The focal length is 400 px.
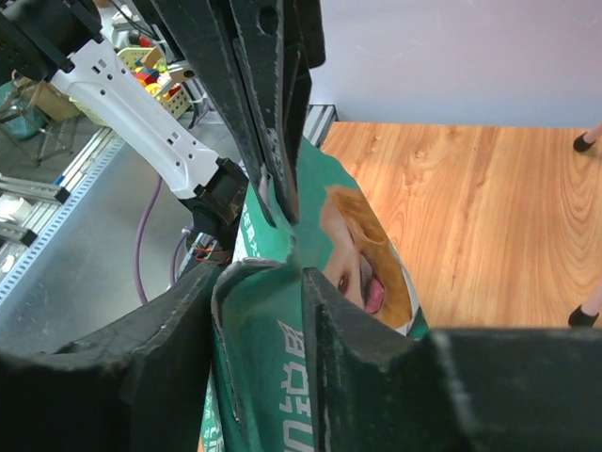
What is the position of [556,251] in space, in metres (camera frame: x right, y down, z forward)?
(0.293, 0.030, 0.481)

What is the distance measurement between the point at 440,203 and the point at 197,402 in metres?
0.51

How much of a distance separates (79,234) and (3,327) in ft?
0.66

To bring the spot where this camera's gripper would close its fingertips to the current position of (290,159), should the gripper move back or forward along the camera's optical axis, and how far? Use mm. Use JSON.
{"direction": "forward", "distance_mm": 33}

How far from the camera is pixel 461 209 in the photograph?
0.55 meters

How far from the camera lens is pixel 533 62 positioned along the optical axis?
0.55m

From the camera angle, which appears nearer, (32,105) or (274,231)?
(274,231)

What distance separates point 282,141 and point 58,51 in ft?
1.11

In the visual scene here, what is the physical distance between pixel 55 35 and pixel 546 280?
574mm

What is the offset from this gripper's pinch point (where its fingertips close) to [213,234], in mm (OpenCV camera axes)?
(-103, -6, 391)

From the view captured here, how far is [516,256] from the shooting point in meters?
0.49

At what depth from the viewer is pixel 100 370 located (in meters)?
0.05

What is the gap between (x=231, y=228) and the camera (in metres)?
0.55

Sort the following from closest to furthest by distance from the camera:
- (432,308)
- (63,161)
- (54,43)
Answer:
(54,43)
(432,308)
(63,161)

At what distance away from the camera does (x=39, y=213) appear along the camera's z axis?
0.82 metres

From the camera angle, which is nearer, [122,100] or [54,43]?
[54,43]

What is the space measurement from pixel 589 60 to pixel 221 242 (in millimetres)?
534

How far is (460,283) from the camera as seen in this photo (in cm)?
49.0

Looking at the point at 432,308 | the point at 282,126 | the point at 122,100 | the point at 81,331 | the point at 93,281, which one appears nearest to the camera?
the point at 282,126

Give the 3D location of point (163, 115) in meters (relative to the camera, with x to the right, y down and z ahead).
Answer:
(-0.159, -0.127, 0.453)

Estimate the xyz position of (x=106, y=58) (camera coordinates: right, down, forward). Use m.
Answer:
(-0.204, -0.175, 0.407)

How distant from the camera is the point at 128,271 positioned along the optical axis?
653 mm

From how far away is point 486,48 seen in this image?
56.1 centimetres

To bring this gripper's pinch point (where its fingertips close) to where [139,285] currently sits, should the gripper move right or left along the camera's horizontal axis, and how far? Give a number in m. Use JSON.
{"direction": "left", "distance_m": 0.234}

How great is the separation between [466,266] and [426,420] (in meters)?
0.50

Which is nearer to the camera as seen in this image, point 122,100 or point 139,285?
point 122,100

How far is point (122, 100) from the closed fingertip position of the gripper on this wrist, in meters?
0.36
